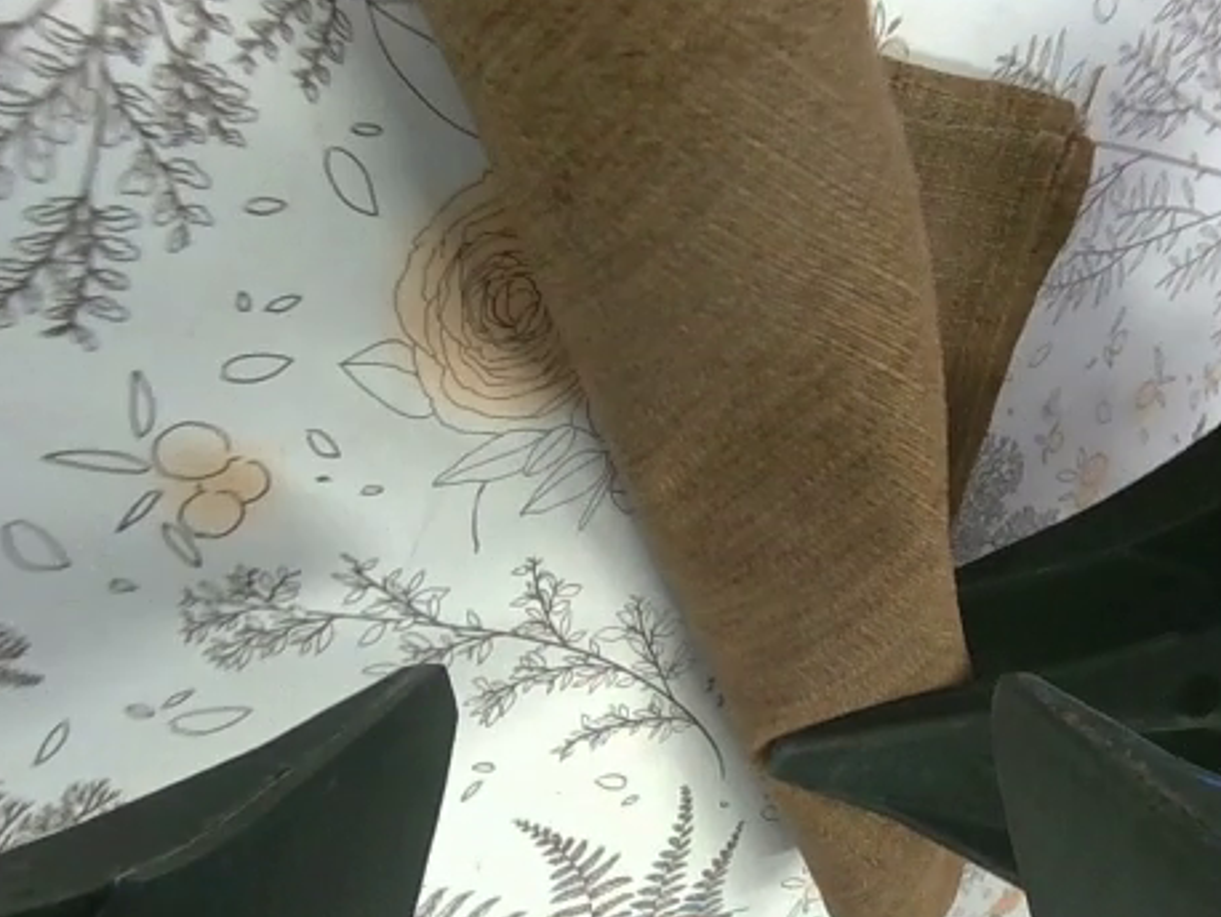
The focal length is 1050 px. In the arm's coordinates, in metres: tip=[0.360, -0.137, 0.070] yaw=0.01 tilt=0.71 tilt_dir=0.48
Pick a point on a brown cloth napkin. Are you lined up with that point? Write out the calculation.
Brown cloth napkin: at (675, 83)
Where the gripper would land if it went straight down: (544, 543)
Offset right in the picture ≈ 0.006 m
Offset up in the picture ≈ 0.078 m
Picture right, in the arm's axes = (cos(yaw), sin(yaw)) = (cos(0.01), sin(0.01)) = (1.000, 0.010)
Picture up, in the arm's axes = (-sin(yaw), cos(yaw)) = (-0.010, 1.000)
Move = offset right · picture right + offset up · picture up = 0.006 · (1.000, 0.010) + 0.078 · (-0.010, 1.000) = (0.005, 0.078) m
Goal = tip + move = (0.360, -0.137) + (0.005, 0.078) = (0.365, -0.059) m
Distance to move = √(0.005² + 0.078²) = 0.078 m
Lined up (within 0.02 m)? 0.078 ≥ 0.02, so no
